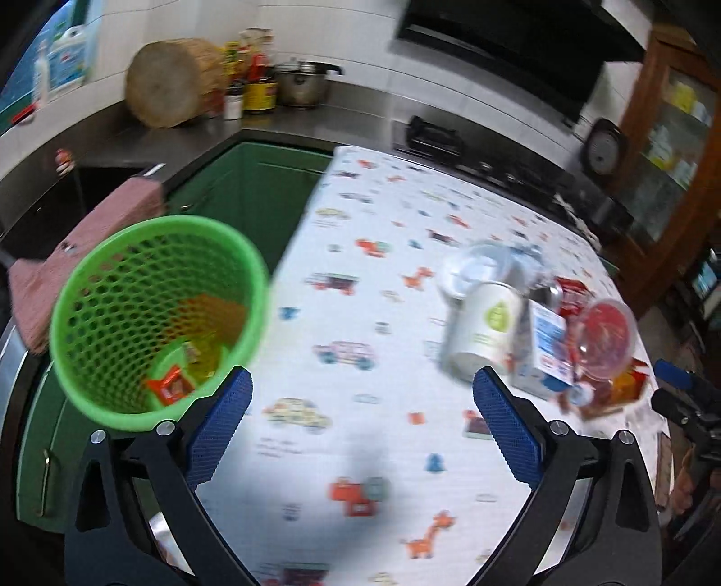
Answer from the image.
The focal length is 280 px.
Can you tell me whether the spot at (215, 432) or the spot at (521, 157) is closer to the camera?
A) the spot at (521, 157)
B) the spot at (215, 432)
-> B)
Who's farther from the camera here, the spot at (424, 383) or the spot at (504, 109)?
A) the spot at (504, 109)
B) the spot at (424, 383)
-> A)
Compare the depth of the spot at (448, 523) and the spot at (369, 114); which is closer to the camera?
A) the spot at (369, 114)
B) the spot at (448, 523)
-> B)
